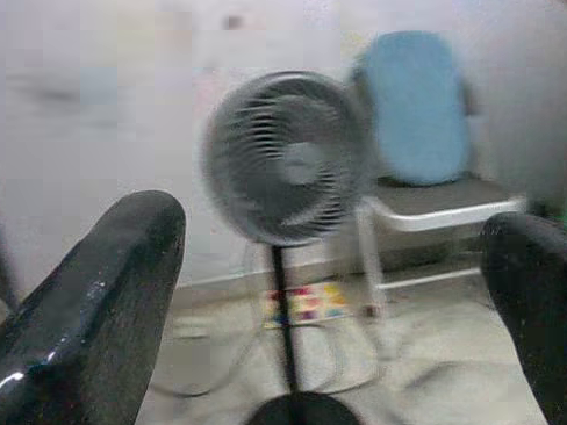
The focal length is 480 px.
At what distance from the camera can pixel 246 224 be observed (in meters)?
0.676

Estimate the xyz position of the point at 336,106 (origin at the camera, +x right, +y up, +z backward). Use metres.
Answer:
(0.076, 0.153, -0.679)

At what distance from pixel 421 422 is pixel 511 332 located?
41.00 inches

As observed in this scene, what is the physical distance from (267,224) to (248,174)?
7.9 centimetres

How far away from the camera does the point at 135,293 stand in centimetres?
7.2

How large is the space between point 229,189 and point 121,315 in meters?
0.596

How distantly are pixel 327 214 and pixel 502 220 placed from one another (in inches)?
24.68

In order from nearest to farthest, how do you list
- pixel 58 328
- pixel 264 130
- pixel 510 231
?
pixel 58 328
pixel 510 231
pixel 264 130

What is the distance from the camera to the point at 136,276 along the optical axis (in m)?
0.072

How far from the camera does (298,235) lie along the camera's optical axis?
0.709 meters

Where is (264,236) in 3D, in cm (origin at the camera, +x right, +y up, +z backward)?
(-2.7, -3.4, -68.6)

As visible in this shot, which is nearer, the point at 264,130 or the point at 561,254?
the point at 561,254

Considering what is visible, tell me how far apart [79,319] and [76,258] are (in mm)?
13

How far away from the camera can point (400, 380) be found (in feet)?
3.694

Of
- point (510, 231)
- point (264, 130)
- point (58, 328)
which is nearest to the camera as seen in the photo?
point (58, 328)

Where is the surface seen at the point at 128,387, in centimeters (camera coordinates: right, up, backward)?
(-2.4, -2.7, -7.4)

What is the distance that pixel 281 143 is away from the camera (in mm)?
670

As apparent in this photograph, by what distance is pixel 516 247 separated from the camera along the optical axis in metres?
0.086

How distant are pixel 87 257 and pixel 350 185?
66.4cm

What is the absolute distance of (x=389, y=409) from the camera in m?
1.048

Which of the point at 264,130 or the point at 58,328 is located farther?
the point at 264,130

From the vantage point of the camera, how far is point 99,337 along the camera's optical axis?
0.203ft
